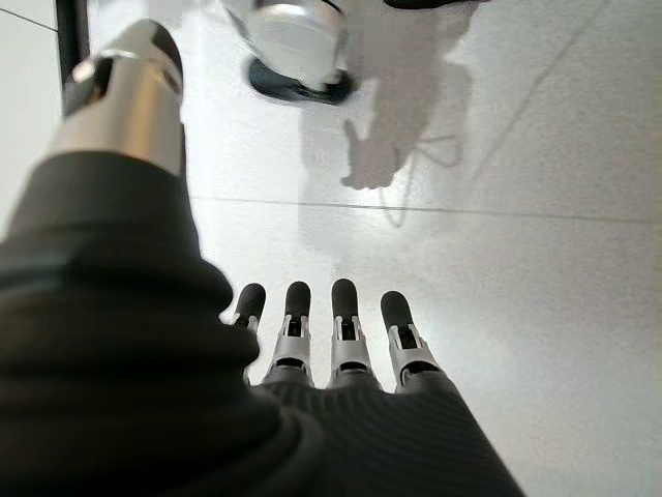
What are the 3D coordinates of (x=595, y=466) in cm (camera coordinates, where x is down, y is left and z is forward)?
(47.2, -57.3, 67.1)

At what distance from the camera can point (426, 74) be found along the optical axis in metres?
0.575

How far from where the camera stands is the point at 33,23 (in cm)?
54.9

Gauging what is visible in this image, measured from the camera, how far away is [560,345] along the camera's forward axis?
646 millimetres

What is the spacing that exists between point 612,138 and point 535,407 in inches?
20.44

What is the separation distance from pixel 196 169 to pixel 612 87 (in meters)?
0.746

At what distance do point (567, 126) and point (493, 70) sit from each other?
0.163 meters

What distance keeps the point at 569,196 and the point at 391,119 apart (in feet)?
1.150

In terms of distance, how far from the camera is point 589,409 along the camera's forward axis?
0.658 m

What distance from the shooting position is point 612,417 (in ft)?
2.157

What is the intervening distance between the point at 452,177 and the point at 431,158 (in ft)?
0.167

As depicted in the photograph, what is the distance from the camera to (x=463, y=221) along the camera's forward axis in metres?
0.614

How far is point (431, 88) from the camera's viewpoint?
0.578m

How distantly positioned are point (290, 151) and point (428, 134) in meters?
0.254

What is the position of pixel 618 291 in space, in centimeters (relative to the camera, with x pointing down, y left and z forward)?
(11.2, -56.8, 62.0)

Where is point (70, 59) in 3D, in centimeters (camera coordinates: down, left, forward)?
(-31.5, 43.9, 61.9)

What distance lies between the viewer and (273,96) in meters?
0.620

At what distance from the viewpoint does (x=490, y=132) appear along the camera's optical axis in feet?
1.941
